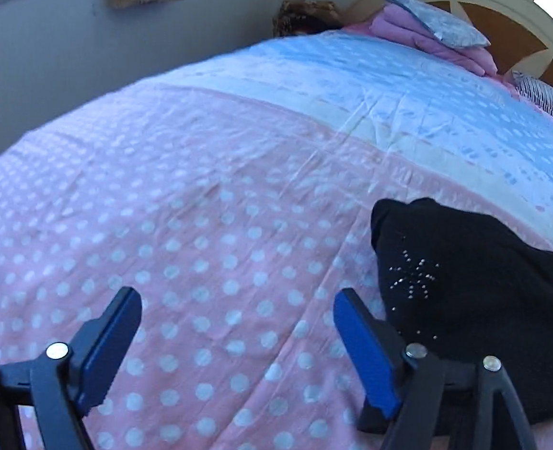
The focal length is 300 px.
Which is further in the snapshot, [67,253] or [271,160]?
[271,160]

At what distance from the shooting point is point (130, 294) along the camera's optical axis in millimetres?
96

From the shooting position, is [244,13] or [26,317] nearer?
[26,317]

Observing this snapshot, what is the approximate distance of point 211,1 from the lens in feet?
3.659

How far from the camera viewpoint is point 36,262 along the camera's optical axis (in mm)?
151

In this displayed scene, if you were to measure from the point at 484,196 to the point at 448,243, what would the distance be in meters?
0.162

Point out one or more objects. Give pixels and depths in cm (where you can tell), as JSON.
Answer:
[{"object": "small rhinestone starburst", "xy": [413, 278], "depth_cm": 14.4}, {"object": "cream arched wooden headboard", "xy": [542, 23]}, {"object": "grey patterned pillow", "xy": [432, 23], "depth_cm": 83.5}]

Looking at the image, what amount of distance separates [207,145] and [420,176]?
213 millimetres

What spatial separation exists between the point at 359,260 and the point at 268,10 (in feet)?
6.040

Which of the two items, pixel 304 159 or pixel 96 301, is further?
pixel 304 159

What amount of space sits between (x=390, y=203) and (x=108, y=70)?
1204 mm

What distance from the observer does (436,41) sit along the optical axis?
88.3cm

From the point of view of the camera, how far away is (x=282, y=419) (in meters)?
0.116

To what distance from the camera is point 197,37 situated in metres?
1.179

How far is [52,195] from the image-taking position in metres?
0.198

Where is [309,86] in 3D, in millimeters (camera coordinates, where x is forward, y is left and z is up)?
(411, -55, 209)

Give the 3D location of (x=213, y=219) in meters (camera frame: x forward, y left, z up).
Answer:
(0.198, 0.043, 0.004)

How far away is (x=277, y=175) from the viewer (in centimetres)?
24.0
